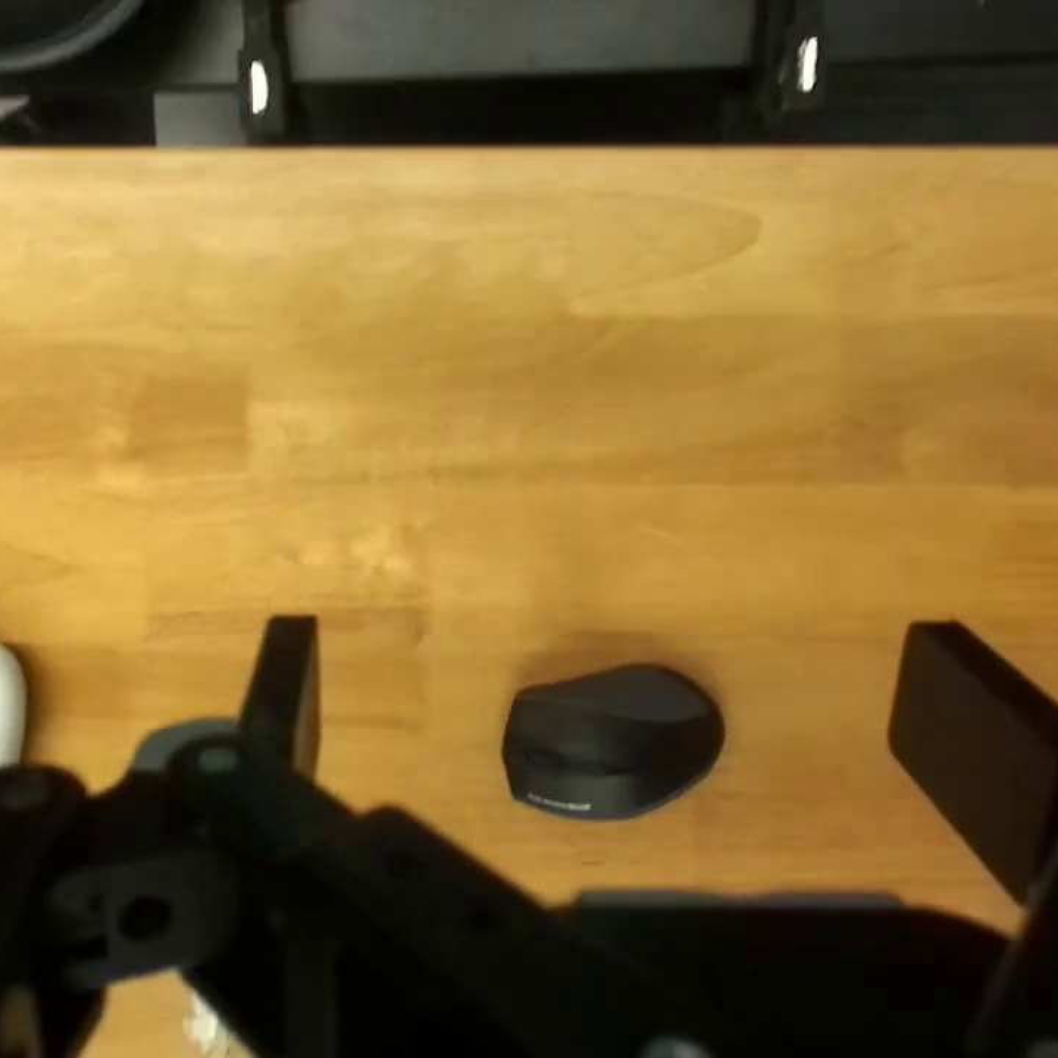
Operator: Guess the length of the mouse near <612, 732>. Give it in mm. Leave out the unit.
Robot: 104
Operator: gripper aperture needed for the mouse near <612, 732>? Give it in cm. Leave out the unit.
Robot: 6.7
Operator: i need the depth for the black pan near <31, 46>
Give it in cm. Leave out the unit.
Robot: 44.5
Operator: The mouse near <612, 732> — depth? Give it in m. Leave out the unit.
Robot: 0.489
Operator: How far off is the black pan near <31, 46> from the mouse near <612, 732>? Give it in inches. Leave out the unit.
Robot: 15.2
